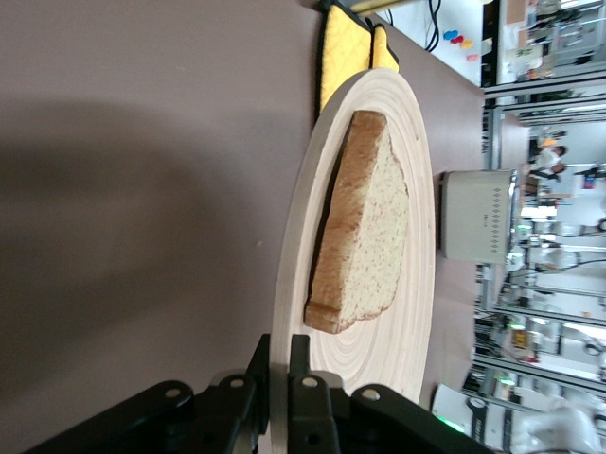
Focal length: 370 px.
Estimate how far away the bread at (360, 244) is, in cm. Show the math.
Actual size ≈ 10.6 cm
Edges: (346, 328), (383, 115)
Size in pixels = sqrt((383 - 346)^2 + (328 - 115)^2) = 216 px
Depth = focal length * actual size / size in pixels = 370 * 10.6 / 216 = 18.2 cm
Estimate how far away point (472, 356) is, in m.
1.638
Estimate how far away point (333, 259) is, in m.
0.171
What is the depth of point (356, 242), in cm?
17.2
